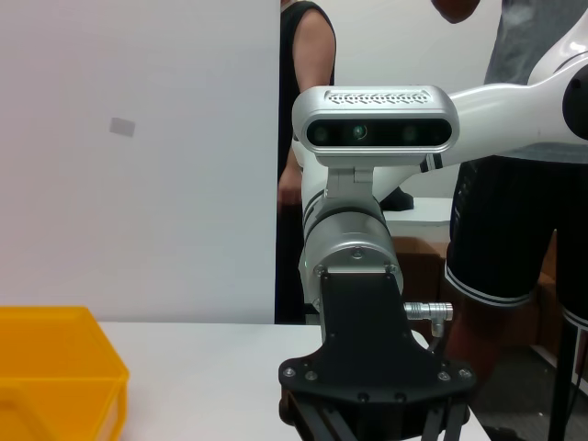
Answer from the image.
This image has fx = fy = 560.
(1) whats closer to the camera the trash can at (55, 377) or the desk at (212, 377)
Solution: trash can
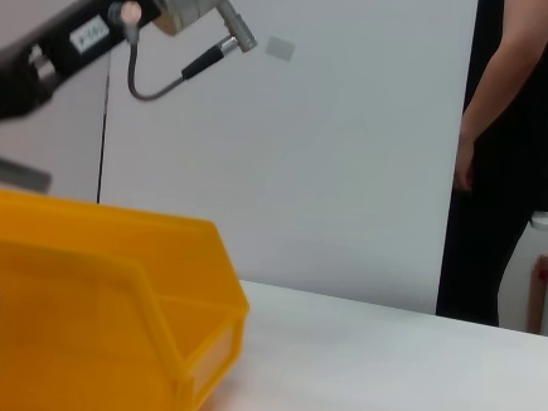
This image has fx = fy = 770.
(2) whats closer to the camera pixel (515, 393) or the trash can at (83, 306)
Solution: trash can at (83, 306)
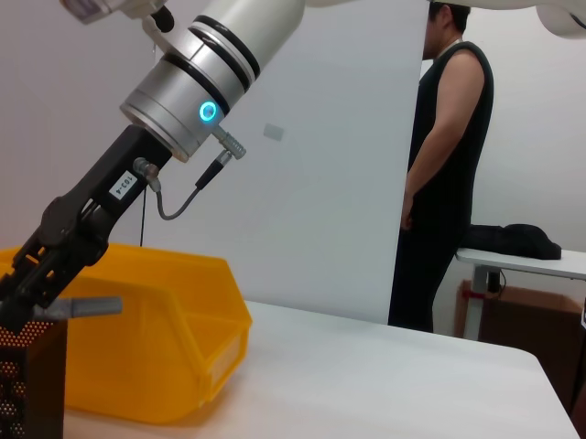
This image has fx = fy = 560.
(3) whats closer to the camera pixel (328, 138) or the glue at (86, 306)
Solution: glue at (86, 306)
